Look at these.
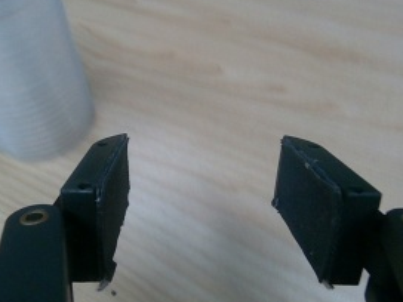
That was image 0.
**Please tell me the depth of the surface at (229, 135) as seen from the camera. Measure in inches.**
8.4 in from the camera.

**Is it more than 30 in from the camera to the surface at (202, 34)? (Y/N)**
N

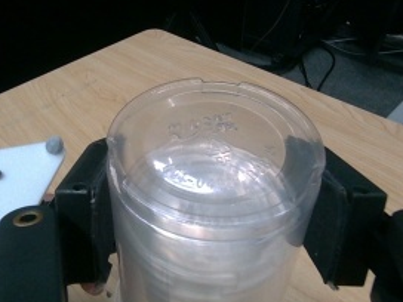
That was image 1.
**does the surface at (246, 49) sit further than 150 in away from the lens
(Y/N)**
N

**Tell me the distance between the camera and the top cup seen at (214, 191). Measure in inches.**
That's 2.9 in.

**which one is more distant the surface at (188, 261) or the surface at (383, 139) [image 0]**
The surface at (383, 139) is further away.

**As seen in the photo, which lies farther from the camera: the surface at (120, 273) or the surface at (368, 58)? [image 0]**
That's the surface at (368, 58).

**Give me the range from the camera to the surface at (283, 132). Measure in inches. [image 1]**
Somewhere near 3.4 in.

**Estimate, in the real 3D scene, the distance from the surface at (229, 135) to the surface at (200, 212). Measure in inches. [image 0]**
~2.3 in

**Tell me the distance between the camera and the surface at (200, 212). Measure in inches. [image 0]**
That's 7.1 in.

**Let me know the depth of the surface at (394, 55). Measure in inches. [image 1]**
I'd estimate 69.9 in.

